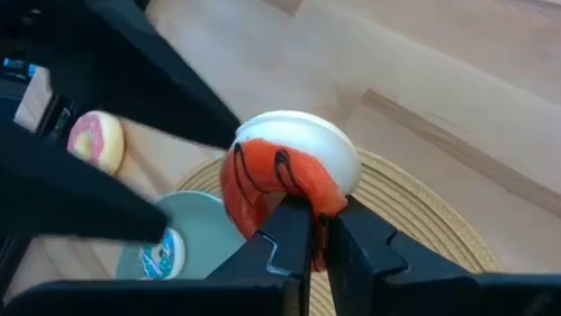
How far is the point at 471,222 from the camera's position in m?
0.22

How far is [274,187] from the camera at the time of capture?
0.10 m

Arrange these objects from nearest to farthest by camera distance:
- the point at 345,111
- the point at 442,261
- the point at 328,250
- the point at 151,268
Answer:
the point at 442,261 → the point at 328,250 → the point at 345,111 → the point at 151,268

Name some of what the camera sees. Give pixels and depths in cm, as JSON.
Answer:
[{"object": "red-iced donut", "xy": [289, 166], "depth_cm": 9.2}]

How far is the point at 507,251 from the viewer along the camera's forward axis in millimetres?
210

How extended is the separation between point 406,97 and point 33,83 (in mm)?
546

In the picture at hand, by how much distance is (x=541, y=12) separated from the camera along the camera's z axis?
21.3cm

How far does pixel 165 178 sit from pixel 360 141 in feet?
0.68

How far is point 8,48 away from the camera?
12.2 cm

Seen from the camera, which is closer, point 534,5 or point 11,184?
point 11,184

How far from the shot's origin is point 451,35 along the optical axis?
0.24 m

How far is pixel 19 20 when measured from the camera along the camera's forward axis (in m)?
0.11

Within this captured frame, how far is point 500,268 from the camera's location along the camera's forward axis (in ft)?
0.69

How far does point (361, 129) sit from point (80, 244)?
0.36 meters

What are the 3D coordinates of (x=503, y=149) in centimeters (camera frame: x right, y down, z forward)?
(13.5, -0.5, 21.7)

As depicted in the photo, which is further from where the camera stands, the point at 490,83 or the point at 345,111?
the point at 345,111

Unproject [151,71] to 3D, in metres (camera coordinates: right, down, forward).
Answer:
(-0.038, -0.026, 0.109)

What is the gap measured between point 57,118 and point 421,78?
434 millimetres
